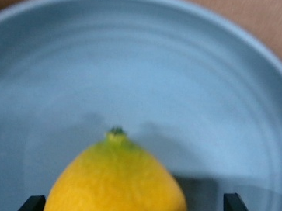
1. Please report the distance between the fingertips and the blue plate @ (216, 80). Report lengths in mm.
80
